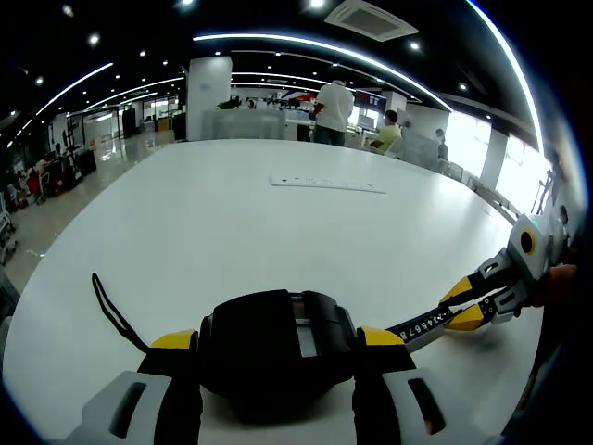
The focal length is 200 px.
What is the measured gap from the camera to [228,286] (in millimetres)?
183

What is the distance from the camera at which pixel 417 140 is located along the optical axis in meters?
1.245

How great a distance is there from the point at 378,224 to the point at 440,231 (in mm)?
158

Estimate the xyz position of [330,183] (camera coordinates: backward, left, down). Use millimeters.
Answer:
(-423, -91, -114)

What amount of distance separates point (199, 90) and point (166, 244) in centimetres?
484.3

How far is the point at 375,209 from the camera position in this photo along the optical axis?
347 millimetres

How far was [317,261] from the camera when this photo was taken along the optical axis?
0.728 ft

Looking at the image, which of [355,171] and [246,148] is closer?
[355,171]

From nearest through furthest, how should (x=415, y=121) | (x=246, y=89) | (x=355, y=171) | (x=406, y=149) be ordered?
(x=355, y=171)
(x=406, y=149)
(x=415, y=121)
(x=246, y=89)

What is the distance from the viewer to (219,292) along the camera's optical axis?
0.577 ft

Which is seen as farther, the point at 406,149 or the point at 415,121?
the point at 415,121

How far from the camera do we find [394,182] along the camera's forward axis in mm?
514

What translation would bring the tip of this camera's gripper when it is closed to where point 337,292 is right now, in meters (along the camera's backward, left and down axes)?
(-0.073, -0.045, 0.000)

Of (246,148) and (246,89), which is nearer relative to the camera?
(246,148)

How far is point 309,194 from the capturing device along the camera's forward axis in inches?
14.38

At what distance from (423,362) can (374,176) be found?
1.674 ft

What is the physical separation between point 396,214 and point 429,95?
613.3 cm

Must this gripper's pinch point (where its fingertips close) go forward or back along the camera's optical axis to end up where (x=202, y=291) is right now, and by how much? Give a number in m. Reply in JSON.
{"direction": "forward", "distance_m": 0.058}

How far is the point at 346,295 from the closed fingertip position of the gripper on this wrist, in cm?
8.9

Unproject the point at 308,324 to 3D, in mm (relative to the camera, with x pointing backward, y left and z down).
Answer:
(-74, -7, 36)

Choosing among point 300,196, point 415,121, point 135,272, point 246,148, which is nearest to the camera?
point 135,272

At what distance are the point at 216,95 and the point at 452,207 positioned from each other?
4955mm

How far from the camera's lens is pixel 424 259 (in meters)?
0.240

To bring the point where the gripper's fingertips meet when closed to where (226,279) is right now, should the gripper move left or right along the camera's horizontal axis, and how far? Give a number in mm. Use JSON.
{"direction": "left", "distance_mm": 67}

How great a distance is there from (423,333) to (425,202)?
403 mm

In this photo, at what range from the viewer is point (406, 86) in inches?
140.07

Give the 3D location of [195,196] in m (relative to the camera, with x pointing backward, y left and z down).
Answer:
(-0.329, 0.171, -0.070)
